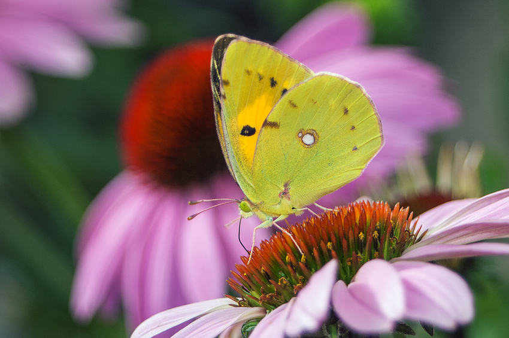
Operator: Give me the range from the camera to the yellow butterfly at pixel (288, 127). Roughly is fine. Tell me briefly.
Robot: Somewhere near 5 inches.
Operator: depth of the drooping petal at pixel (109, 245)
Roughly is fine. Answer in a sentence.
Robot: That's 7 inches.
